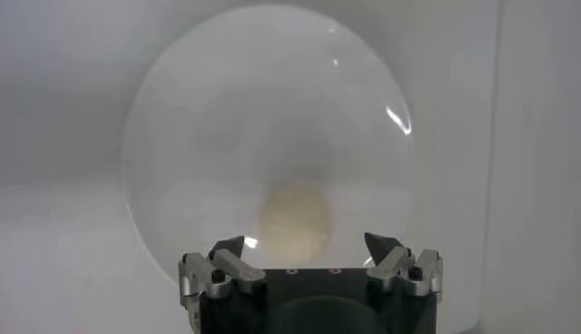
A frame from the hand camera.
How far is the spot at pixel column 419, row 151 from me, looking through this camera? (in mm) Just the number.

390

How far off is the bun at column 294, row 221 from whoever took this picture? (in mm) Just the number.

331

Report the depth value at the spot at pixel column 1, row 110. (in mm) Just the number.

243

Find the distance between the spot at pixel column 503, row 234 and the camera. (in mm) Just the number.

432

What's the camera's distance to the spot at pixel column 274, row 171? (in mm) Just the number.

320

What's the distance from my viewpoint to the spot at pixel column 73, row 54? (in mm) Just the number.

256

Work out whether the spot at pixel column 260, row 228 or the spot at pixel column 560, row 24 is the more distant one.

spot at pixel column 560, row 24

